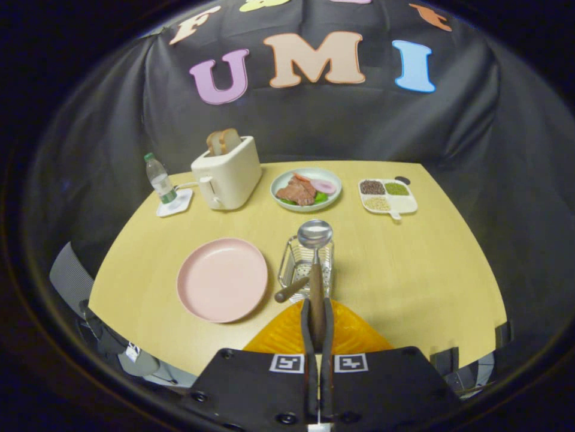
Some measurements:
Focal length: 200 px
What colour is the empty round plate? Pink
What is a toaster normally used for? It is used for browning slices of bread with heat.
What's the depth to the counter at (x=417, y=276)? The counter at (x=417, y=276) sits about 30.9cm away.
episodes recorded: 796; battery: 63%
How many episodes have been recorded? 796 episodes have been recorded.
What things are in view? There is a toaster with bread, a bottle, a pink plate, a plate of food, a divided dish, a wire basket, a ladle or spoon held by a gripper, and letters on a dark curtain.
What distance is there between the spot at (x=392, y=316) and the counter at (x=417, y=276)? My estimate is 11.3cm.
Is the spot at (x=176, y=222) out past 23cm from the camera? Yes
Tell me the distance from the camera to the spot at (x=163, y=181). Somewhere near 52.8cm.
